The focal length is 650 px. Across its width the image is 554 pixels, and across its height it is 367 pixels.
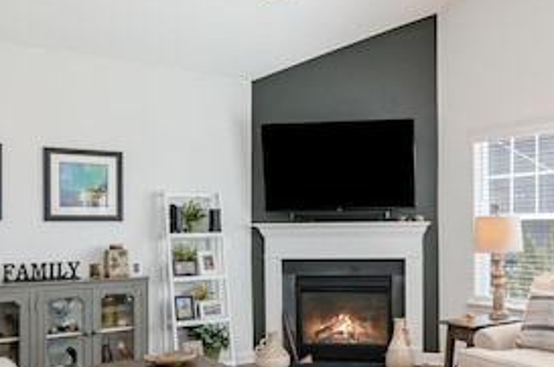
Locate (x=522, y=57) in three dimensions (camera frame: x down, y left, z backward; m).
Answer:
(-1.01, -1.96, -5.01)

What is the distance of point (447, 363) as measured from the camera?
4.44m

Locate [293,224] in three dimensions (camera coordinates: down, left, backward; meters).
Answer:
(0.38, -0.18, -6.14)

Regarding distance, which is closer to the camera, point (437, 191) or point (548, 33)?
point (548, 33)

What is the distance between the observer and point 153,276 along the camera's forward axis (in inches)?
236

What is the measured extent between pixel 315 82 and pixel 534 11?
7.06 feet

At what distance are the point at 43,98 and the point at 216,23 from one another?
148 cm

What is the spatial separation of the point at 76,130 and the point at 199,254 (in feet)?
4.70

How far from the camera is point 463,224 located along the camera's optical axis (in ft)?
18.1

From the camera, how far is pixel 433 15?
5.91 metres

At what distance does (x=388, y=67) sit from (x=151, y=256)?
2734 mm

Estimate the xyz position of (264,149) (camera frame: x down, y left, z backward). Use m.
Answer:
(-0.31, 0.08, -6.15)

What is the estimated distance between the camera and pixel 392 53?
6056 mm

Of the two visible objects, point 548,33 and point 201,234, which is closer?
point 548,33

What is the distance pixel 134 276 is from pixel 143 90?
1631 millimetres

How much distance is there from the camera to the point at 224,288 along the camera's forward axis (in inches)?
239

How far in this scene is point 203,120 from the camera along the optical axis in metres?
6.32

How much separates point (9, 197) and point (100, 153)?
76cm

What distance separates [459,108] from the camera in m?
5.60

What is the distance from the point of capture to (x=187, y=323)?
5.82 m
